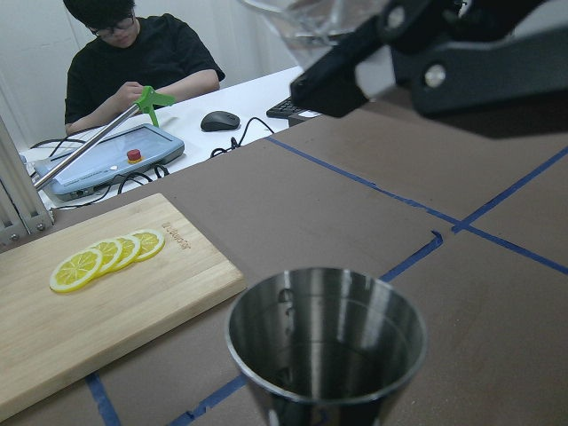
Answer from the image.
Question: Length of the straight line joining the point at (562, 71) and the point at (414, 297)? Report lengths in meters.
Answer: 0.341 m

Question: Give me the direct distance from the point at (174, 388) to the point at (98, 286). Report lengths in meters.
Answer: 0.152 m

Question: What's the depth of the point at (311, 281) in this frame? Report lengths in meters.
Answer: 0.142 m

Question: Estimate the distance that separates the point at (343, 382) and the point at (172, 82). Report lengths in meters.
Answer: 1.481 m

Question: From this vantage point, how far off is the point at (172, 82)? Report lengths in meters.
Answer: 1.469 m

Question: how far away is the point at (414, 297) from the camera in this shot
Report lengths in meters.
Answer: 0.386 m

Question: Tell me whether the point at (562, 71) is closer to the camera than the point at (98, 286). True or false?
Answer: True

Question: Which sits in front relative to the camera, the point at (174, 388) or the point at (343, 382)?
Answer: The point at (343, 382)

